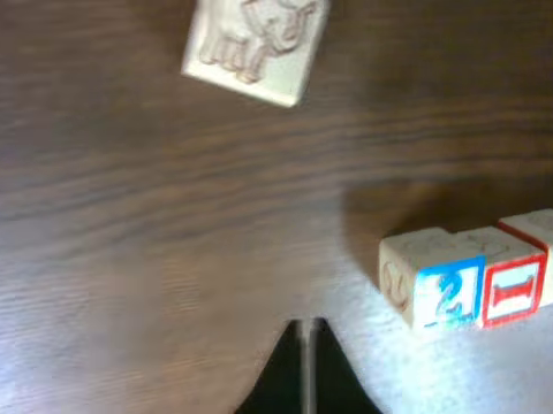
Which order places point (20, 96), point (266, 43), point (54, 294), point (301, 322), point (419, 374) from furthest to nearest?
1. point (419, 374)
2. point (301, 322)
3. point (54, 294)
4. point (20, 96)
5. point (266, 43)

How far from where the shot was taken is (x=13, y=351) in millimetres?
144

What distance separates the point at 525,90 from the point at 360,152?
0.079 metres

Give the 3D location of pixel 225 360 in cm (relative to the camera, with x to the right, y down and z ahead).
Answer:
(-2.2, 6.6, 16.3)

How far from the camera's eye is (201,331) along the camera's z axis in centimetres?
15.6

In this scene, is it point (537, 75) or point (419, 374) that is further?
point (419, 374)

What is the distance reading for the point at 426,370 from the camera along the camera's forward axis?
0.188 m

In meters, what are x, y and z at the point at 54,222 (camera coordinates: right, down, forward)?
(-0.075, 0.005, 0.133)

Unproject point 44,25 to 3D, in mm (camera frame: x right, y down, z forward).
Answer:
(-68, -53, 116)

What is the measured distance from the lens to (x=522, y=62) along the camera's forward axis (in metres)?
0.145

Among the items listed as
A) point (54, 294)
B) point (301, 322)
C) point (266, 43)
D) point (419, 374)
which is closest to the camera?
point (266, 43)

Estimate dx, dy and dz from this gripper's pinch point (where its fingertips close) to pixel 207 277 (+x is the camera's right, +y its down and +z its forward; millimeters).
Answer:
(-35, -6, 55)

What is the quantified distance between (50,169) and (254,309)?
0.090m

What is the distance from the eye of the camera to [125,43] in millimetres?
120

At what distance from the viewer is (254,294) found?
15.5cm

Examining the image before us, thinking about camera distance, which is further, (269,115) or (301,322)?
(301,322)

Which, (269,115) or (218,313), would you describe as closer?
(269,115)

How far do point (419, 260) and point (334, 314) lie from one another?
0.160ft

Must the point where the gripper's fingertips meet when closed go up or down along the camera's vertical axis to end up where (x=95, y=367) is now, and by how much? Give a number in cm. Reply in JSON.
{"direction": "down", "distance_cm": 2.9}

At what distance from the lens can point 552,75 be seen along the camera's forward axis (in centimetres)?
14.9

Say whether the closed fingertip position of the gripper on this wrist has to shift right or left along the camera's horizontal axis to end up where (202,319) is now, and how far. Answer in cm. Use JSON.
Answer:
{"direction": "left", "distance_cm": 3.8}

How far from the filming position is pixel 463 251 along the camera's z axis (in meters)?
0.142

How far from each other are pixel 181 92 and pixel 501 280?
0.451 ft

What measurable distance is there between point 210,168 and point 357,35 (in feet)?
0.233

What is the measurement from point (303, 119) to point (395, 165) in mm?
43

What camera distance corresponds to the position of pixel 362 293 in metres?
0.165

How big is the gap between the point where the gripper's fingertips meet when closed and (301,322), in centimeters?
7.1
